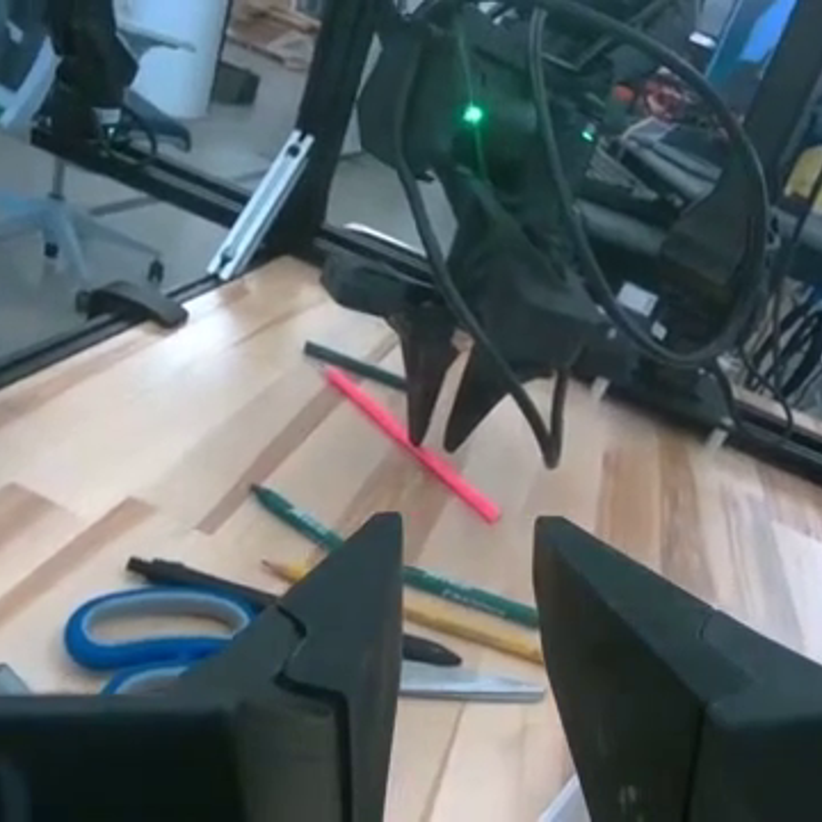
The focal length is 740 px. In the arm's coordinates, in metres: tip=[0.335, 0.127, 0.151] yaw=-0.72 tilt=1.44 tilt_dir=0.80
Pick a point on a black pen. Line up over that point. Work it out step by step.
Black pen: at (160, 571)
Going straight down, the gripper lands: below the picture
Offset right in the picture ~ -0.056 m
Offset up in the picture ~ 0.150 m
Picture right, in the arm's axes = (cos(yaw), sin(yaw)) = (cos(-0.72), sin(-0.72)) = (0.752, -0.659)
Picture up, in the arm's axes = (-sin(yaw), cos(yaw)) = (0.659, 0.752)
Move = offset right * picture right + offset up * picture up = -0.056 * (0.752, -0.659) + 0.150 * (0.659, 0.752) = (0.057, 0.150) m
Goal = tip + move = (0.335, 0.127) + (0.057, 0.150) = (0.392, 0.277) m
Distance to move = sqrt(0.057**2 + 0.150**2) = 0.160 m
Lined up before the move (within 0.02 m)? 0.160 >= 0.02, so no
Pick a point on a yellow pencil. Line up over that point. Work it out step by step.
Yellow pencil: at (430, 617)
Going straight down, the gripper lands: below the picture
Offset right in the picture ~ 0.064 m
Offset up in the picture ~ 0.167 m
Picture right, in the arm's axes = (cos(yaw), sin(yaw)) = (cos(-0.72), sin(-0.72)) = (0.752, -0.659)
Picture up, in the arm's axes = (-sin(yaw), cos(yaw)) = (0.659, 0.752)
Move = offset right * picture right + offset up * picture up = 0.064 * (0.752, -0.659) + 0.167 * (0.659, 0.752) = (0.158, 0.083) m
Goal = tip + move = (0.335, 0.127) + (0.158, 0.083) = (0.493, 0.210) m
Distance to move = sqrt(0.158**2 + 0.083**2) = 0.178 m
Lined up before the move (within 0.02 m)? 0.178 >= 0.02, so no
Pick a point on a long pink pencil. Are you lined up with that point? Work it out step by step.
Long pink pencil: at (393, 430)
Going straight down, the gripper lands: below the picture
Offset right in the picture ~ 0.045 m
Offset up in the picture ~ 0.329 m
Picture right, in the arm's axes = (cos(yaw), sin(yaw)) = (cos(-0.72), sin(-0.72)) = (0.752, -0.659)
Picture up, in the arm's axes = (-sin(yaw), cos(yaw)) = (0.659, 0.752)
Move = offset right * picture right + offset up * picture up = 0.045 * (0.752, -0.659) + 0.329 * (0.659, 0.752) = (0.251, 0.218) m
Goal = tip + move = (0.335, 0.127) + (0.251, 0.218) = (0.586, 0.345) m
Distance to move = sqrt(0.251**2 + 0.218**2) = 0.332 m
Lined up (within 0.02 m)? 0.332 >= 0.02, so no
